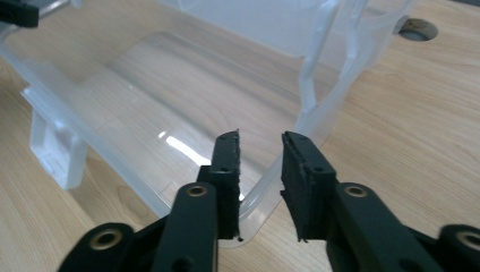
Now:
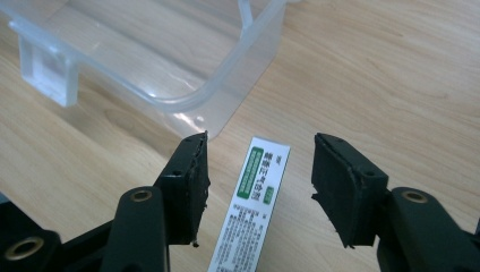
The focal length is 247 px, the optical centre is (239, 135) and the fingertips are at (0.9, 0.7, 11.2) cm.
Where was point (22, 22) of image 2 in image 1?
[39, 89]
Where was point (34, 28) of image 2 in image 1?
[47, 98]
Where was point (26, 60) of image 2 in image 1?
[39, 129]
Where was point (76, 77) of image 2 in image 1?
[83, 155]
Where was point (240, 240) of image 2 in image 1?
out of view
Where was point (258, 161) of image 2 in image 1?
out of view
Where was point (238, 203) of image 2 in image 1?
out of view
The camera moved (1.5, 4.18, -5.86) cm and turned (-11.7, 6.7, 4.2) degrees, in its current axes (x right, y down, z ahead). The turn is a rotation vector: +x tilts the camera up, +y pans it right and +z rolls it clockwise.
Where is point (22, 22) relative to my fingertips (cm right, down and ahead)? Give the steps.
Same point in image 1: (39, 89)
Lens distortion: small
With the camera's turn undone = (39, 89) rotated by (11.7, -6.7, -4.2) degrees = (-34, 44)
Parallax in x = -34 − 22 = -56 px
Pixels from centre = -34 − 239 = -273 px
Depth = (focal length × move right − pixels from centre × move ahead) ÷ parallax = (247 × 1.5 − (-273) × (-5.86)) ÷ (-56) = (370.5 − 1599.78) ÷ (-56) = -1229.28 ÷ (-56) = 22.0 cm
Right of the camera ≈ -19.5 cm
Down from the camera ≈ -10.2 cm
Offset = (right, down, depth) − fingertips = (-19.5, -10.2, 22.0) − (0.9, 0.7, 11.2) = (-20.4, -10.9, 10.8) cm
Would closing now pinch that exact spot? no
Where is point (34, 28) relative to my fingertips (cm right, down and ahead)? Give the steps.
Same point in image 1: (47, 98)
Lens distortion: small
With the camera's turn undone = (47, 98) rotated by (11.7, -6.7, -4.2) degrees = (-21, 55)
Parallax in x = -21 − 34 = -55 px
Pixels from centre = -21 − 239 = -260 px
Depth = (focal length × move right − pixels from centre × move ahead) ÷ parallax = (247 × 1.5 − (-260) × (-5.86)) ÷ (-55) = (370.5 − 1523.6) ÷ (-55) = -1153.1 ÷ (-55) = 21.0 cm
Right of the camera ≈ -17.6 cm
Down from the camera ≈ -9.1 cm
Offset = (right, down, depth) − fingertips = (-17.6, -9.1, 21.0) − (0.9, 0.7, 11.2) = (-18.5, -9.8, 9.8) cm
Would closing now pinch that exact spot? no
